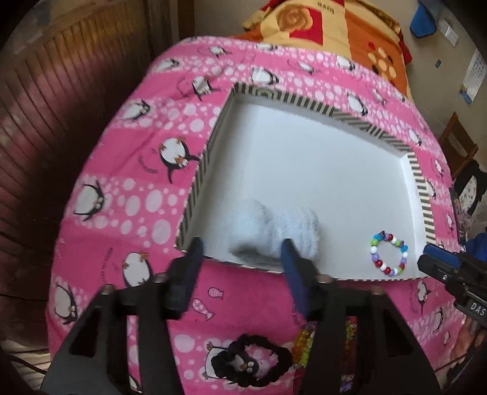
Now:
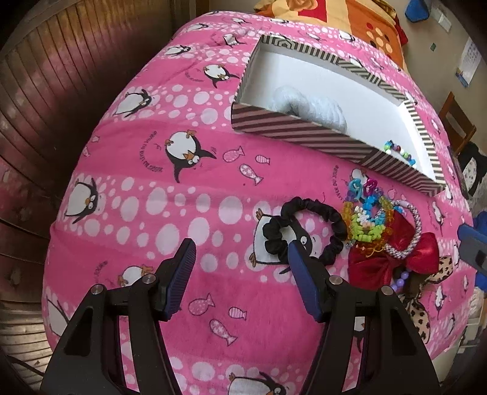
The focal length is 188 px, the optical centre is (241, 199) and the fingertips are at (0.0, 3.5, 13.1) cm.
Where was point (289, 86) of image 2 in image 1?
[250, 205]
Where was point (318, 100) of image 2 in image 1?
[287, 219]
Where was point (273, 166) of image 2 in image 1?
[227, 299]
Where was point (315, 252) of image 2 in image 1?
[261, 371]
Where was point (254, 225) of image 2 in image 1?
[205, 354]
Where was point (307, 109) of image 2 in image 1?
[268, 249]
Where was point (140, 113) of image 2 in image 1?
[96, 220]
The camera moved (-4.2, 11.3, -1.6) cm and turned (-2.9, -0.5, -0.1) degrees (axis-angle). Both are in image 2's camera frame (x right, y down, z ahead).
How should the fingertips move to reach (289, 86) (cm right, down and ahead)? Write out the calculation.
Match in image 1: (250, 205)
Lens distortion: too large to triangulate
Depth ≈ 16.5 cm
Right of the camera ≈ 5.0 cm
Down from the camera ≈ -11.6 cm
Offset = (right, down, depth) - fingertips = (5.0, -11.6, 16.5) - (0.0, 3.5, 13.1) = (5.0, -15.1, 3.4) cm
Would the fingertips close on that exact spot? no
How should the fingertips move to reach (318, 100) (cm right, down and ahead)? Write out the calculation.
Match in image 1: (287, 219)
Lens distortion: too large to triangulate
Depth ≈ 16.3 cm
Right of the camera ≈ 8.0 cm
Down from the camera ≈ -10.2 cm
Offset = (right, down, depth) - fingertips = (8.0, -10.2, 16.3) - (0.0, 3.5, 13.1) = (8.0, -13.7, 3.2) cm
Would the fingertips close on that exact spot? no
